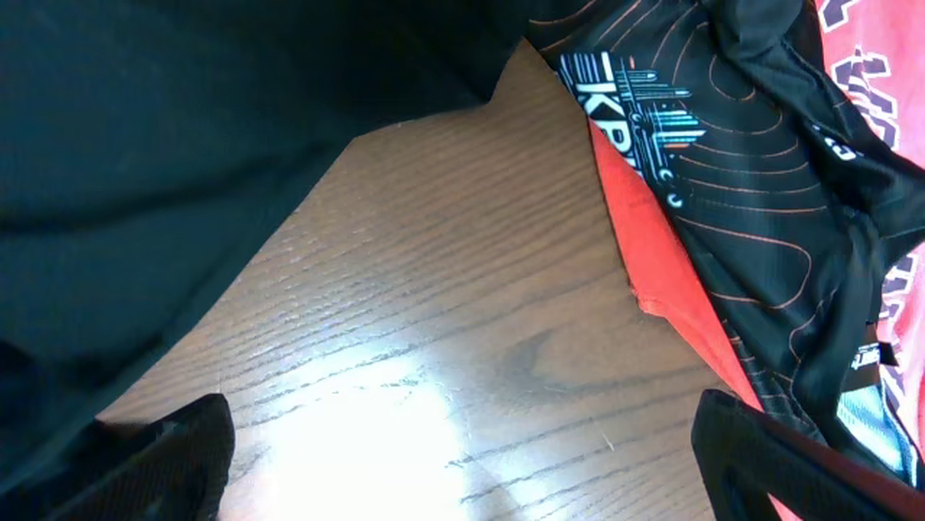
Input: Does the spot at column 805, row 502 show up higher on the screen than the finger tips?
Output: no
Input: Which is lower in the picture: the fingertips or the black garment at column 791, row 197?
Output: the fingertips
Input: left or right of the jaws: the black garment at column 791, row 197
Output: right
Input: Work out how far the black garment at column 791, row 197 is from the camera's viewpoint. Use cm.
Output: 20.4 cm
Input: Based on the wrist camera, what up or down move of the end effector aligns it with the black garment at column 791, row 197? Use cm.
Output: up: 1.1 cm
